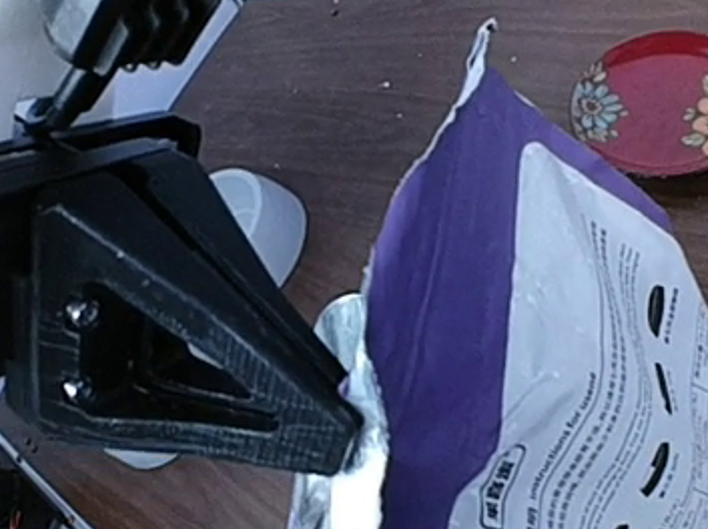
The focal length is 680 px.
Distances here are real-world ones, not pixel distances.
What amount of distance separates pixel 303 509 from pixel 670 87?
19.28 inches

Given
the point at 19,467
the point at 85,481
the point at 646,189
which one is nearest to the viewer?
the point at 646,189

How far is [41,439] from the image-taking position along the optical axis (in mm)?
689

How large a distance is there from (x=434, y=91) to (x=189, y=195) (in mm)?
531

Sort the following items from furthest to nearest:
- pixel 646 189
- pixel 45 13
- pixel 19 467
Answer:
pixel 19 467, pixel 646 189, pixel 45 13

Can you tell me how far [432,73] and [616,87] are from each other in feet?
0.66

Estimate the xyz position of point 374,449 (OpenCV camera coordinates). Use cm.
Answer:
(0.4, 3.6, 13.0)

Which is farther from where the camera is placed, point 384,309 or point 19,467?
point 19,467

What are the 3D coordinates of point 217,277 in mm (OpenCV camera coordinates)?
(-28, 3, 137)

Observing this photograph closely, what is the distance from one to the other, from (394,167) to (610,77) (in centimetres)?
21.1

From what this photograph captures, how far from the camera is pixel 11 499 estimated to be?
0.64 m

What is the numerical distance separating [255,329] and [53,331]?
0.151 ft

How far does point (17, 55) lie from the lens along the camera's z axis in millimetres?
133

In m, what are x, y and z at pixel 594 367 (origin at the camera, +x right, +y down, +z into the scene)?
(0.073, 0.031, 0.197)

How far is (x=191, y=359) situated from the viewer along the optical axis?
16.5 centimetres

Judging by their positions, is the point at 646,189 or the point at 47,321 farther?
the point at 646,189

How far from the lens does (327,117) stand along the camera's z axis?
0.71m

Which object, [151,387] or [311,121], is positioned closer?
[151,387]

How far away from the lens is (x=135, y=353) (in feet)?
0.51

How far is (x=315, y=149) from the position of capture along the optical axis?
0.69 meters

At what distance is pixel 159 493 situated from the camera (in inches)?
22.19

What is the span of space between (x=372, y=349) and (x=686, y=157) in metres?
0.41

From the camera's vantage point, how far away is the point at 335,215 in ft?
2.05
